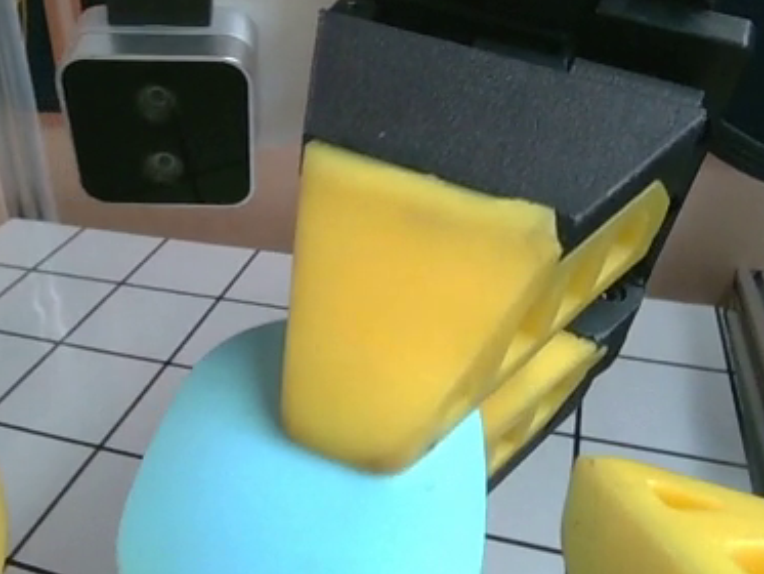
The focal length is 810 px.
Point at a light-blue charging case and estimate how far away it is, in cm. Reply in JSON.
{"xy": [281, 566], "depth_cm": 8.2}
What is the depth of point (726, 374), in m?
0.572
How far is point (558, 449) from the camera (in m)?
0.516
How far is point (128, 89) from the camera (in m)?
0.172
